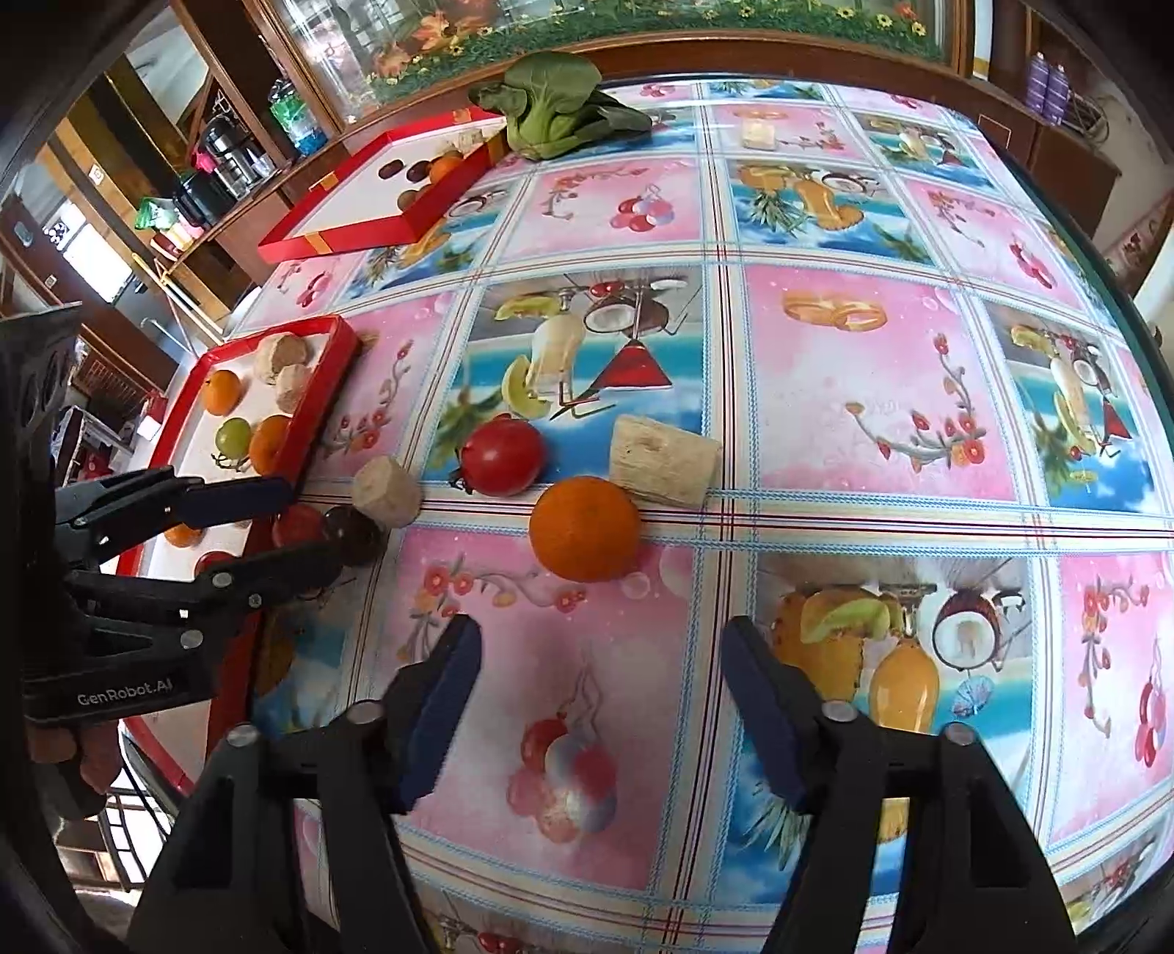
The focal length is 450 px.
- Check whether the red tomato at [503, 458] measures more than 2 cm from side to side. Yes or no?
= yes
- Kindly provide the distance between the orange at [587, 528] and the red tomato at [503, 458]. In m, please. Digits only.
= 0.047
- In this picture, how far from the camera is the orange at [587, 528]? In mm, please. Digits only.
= 137
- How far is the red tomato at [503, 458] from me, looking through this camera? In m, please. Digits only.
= 0.162
